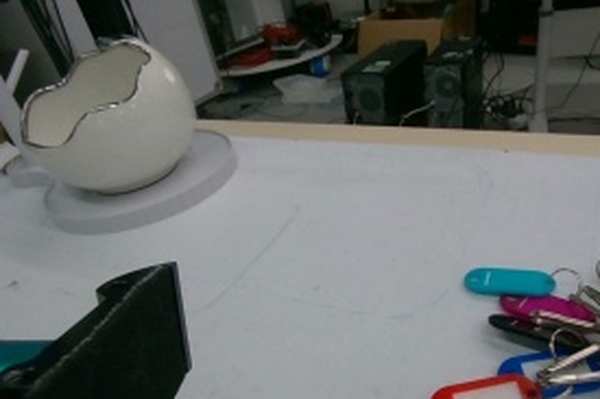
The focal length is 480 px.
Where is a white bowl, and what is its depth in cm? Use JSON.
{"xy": [108, 123], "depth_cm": 33.4}
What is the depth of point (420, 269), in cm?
28.1
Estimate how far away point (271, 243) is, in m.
0.326
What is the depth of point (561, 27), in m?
1.514
